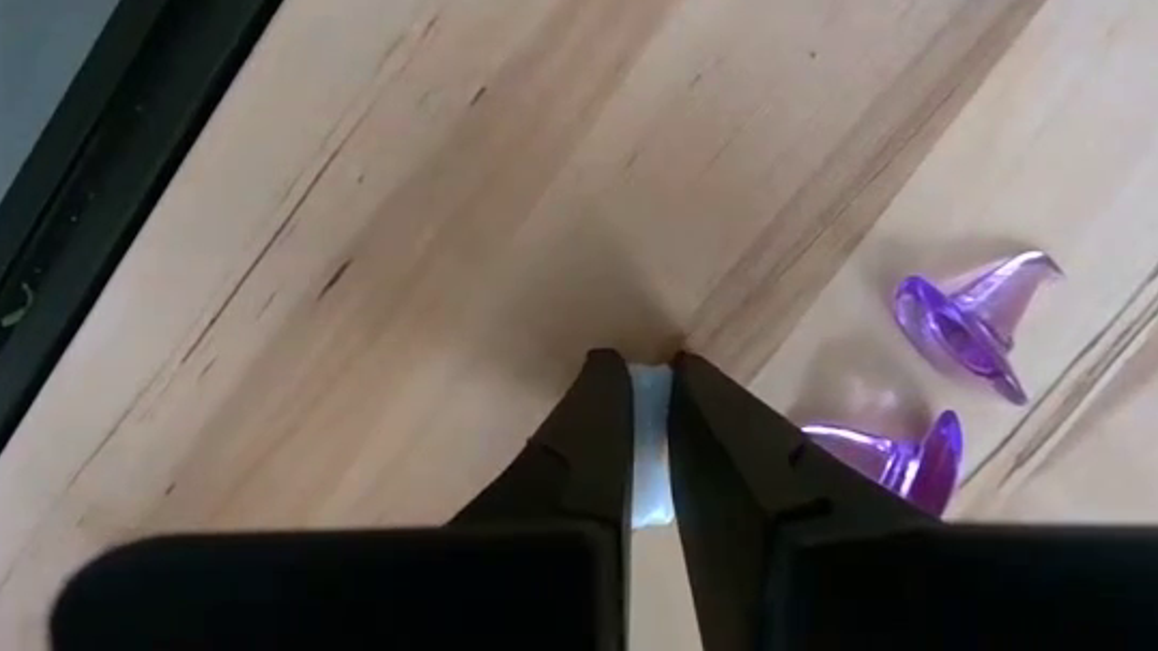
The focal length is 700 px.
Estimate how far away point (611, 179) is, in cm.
10.5
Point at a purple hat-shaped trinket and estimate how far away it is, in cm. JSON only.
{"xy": [957, 325], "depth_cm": 10.5}
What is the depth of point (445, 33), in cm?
10.4
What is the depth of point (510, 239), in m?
0.11
